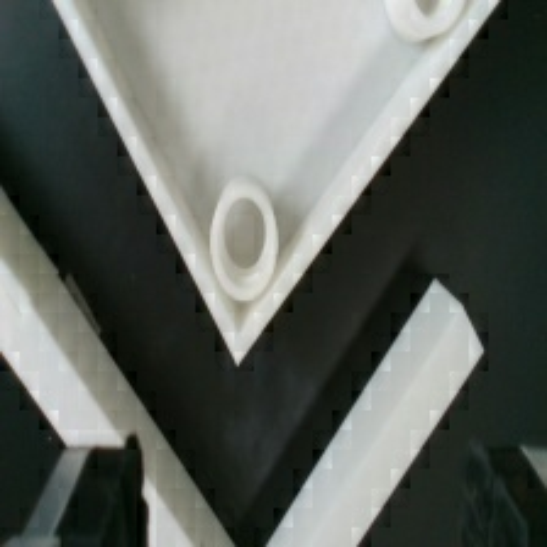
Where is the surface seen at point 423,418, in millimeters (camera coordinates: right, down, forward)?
(75, 43, 198)

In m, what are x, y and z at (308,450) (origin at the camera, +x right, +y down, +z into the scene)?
(0.019, 0.061, 0.231)

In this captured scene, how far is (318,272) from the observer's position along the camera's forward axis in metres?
0.218

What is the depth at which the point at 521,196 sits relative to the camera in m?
0.222

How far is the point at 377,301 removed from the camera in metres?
0.223

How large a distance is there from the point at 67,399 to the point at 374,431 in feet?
0.501

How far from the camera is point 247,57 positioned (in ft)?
0.648

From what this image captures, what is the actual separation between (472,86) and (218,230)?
0.475 ft

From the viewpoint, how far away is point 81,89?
0.196m

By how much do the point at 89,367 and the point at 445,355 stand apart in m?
0.177

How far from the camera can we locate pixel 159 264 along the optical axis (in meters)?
0.210

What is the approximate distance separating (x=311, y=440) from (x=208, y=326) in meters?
0.072

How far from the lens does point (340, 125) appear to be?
20.6 cm

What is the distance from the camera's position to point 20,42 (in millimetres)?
190

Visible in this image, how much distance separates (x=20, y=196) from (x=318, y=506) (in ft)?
0.595

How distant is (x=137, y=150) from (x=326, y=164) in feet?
0.312

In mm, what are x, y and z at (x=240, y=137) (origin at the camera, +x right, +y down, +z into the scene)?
(-19, -39, 202)

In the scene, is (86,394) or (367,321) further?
(367,321)

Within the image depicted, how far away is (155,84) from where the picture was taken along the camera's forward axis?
0.195 m

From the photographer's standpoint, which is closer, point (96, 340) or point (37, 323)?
point (37, 323)

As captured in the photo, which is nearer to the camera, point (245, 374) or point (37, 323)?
point (37, 323)
